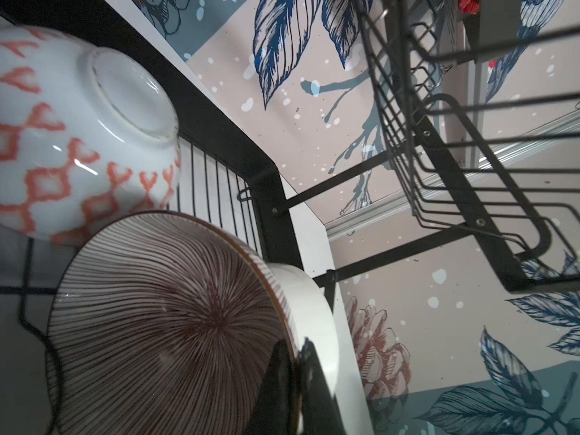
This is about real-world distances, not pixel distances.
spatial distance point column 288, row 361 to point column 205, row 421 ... 69 mm
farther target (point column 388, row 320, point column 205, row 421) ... point column 388, row 320
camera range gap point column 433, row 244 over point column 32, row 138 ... 120 mm
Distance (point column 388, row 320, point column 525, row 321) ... 259 mm
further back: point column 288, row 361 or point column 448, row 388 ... point column 448, row 388
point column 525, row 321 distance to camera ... 473 mm
